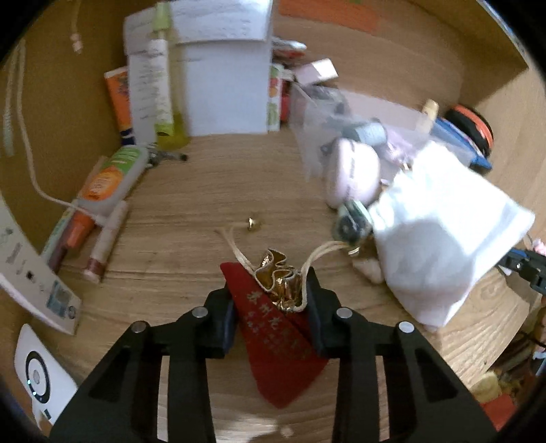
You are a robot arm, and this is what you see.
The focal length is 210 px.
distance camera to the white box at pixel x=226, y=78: 23.6 centimetres.
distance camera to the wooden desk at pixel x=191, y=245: 15.2 centimetres.
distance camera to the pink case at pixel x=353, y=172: 14.5 centimetres.
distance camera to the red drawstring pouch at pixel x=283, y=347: 8.4 centimetres.
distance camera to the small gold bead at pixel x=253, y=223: 17.0 centimetres.
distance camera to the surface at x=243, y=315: 9.3 centimetres.
